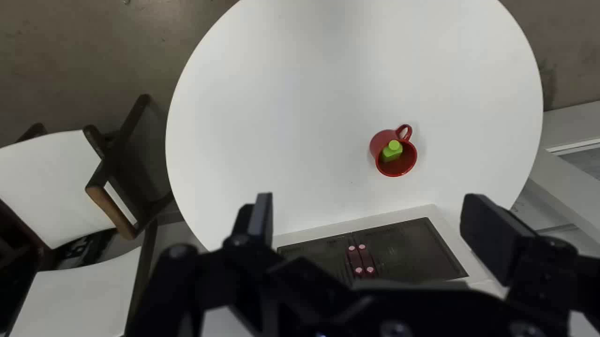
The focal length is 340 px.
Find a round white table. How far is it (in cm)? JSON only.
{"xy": [281, 117], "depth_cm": 78.2}
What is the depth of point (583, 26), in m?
1.57
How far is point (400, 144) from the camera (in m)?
0.77
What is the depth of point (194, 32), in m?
1.51
